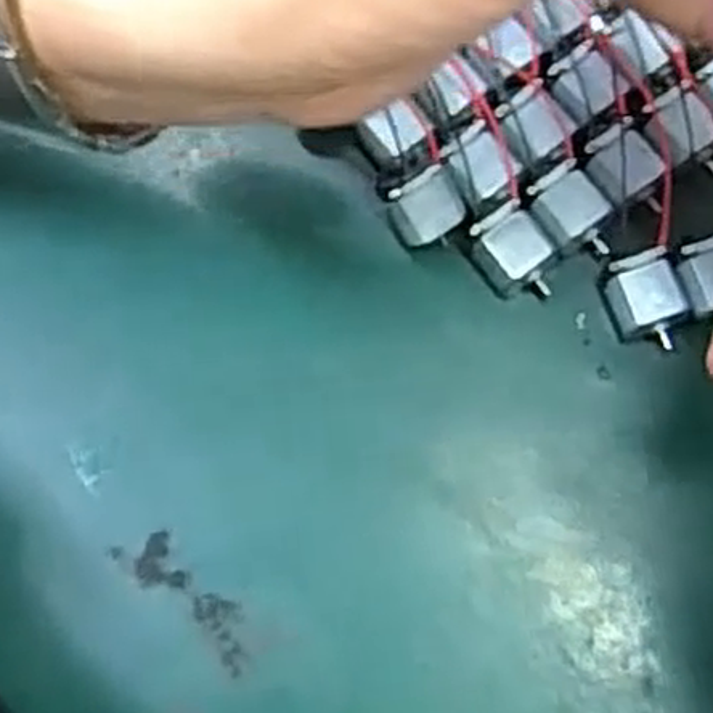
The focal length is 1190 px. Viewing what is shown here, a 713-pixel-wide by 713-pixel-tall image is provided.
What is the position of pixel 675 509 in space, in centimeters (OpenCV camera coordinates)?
(8.6, 4.1, 31.8)

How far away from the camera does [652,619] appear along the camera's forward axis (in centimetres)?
31.2

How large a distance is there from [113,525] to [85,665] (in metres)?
0.036

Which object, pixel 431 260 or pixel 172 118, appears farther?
pixel 431 260

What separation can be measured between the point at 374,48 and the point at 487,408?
146 mm

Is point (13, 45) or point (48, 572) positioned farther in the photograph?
point (48, 572)

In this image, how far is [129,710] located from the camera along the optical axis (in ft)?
1.038

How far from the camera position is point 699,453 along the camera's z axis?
0.319 meters

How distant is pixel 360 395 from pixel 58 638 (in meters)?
0.102

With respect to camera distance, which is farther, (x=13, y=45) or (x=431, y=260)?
(x=431, y=260)

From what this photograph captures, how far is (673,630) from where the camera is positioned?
31.0cm

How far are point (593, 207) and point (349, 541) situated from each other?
0.370 feet

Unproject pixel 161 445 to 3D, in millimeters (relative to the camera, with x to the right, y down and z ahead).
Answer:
(-53, 24, 332)

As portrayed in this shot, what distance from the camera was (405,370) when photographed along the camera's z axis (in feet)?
1.095

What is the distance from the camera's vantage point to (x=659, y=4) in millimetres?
239

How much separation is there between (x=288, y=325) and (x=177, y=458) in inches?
1.88

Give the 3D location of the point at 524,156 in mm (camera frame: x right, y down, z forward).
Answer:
(47, -56, 331)

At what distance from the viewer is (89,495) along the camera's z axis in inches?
13.00

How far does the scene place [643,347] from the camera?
327 mm

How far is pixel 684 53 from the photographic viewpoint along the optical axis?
333 mm

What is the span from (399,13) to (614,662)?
18.7 cm
